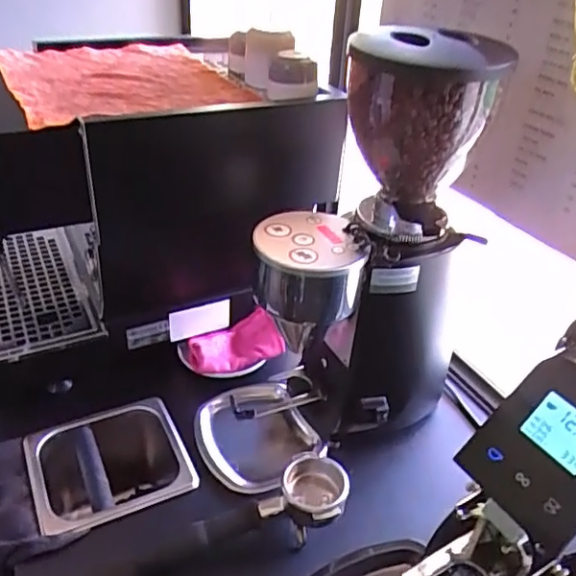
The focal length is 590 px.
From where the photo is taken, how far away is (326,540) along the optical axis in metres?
0.647

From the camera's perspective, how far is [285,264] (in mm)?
579

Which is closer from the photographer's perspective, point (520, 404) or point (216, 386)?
point (520, 404)

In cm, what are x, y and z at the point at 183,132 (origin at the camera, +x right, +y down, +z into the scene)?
(-12.3, -18.4, 69.6)

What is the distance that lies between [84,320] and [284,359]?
0.950 ft

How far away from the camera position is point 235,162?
2.636 ft

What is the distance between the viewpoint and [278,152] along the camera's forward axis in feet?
2.600

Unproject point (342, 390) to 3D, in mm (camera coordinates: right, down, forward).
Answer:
(68, 128, 744)

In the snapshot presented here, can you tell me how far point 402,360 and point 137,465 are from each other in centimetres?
43.9

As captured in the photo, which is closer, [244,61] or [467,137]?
[467,137]

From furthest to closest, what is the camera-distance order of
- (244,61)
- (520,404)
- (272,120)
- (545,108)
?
(244,61)
(272,120)
(545,108)
(520,404)

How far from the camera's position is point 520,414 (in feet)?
1.412

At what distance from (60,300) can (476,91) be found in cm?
59.8

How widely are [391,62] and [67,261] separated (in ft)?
1.988

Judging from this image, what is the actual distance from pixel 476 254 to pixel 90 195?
443mm

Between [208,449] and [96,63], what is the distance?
1.716 feet

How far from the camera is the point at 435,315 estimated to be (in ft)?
2.560

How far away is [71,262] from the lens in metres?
0.926

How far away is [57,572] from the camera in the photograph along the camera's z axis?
23.76 inches

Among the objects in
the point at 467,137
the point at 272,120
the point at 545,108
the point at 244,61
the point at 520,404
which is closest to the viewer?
the point at 520,404

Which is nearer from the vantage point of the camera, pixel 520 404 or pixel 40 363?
pixel 520 404

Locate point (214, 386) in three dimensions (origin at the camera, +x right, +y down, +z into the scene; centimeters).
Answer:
(-10.4, 13.9, 83.6)

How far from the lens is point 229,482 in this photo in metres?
0.701
